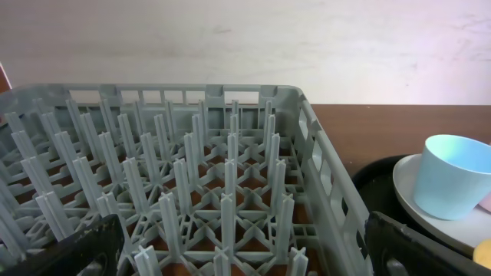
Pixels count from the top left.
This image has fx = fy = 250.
Ignoring sideways offset, the light-blue cup is ahead of the fingertips along the tool axis by 5.9 inches.
With respect to the fingers, the light-blue cup is located on the right.
